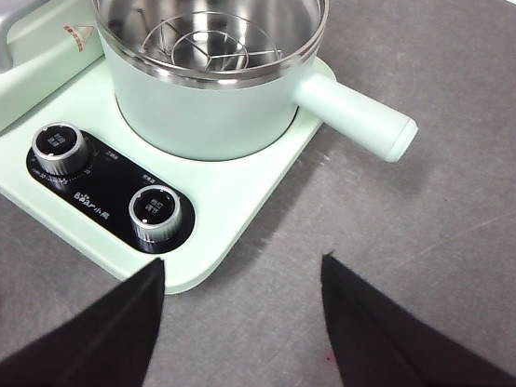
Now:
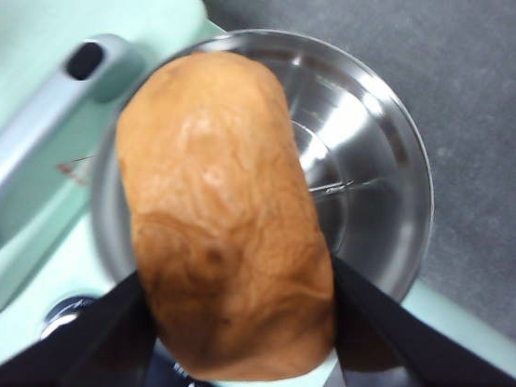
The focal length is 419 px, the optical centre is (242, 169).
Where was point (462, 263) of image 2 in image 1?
[380, 159]
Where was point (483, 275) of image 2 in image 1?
[399, 167]
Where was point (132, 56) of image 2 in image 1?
out of view
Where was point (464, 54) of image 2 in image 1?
[367, 35]
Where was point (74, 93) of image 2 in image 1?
out of view
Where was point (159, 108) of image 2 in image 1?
out of view
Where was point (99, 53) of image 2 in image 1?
out of view
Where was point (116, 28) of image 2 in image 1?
out of view
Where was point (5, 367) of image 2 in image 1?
on the gripper
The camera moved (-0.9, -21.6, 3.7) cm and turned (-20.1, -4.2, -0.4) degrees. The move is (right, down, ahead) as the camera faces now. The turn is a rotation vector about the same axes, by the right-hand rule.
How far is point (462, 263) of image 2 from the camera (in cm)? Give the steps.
Same point in image 1: (380, 159)
Lens distortion: small
Without the rotation = (380, 159) rotated by (20.1, 4.2, 0.4) degrees = (428, 3)
Disparity in y = 3 - 263 = -260 px
Pixels from centre = 3 - 169 = -166 px
Depth = (focal length · move down - pixels from centre · move ahead) / disparity = (419 · (-21.6) - (-166) · 3.7) / (-260) = (-9050.4 - (-614.2)) / (-260) = -8436.2 / (-260) = 32.4 cm
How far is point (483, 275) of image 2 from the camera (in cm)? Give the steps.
Same point in image 1: (399, 167)
Lens distortion: small
Without the rotation = (399, 167) rotated by (20.1, 4.2, 0.4) degrees = (448, 12)
Disparity in y = 12 - 275 = -263 px
Pixels from centre = 12 - 169 = -157 px
Depth = (focal length · move down - pixels from centre · move ahead) / disparity = (419 · (-21.6) - (-157) · 3.7) / (-263) = (-9050.4 - (-580.9)) / (-263) = -8469.5 / (-263) = 32.2 cm
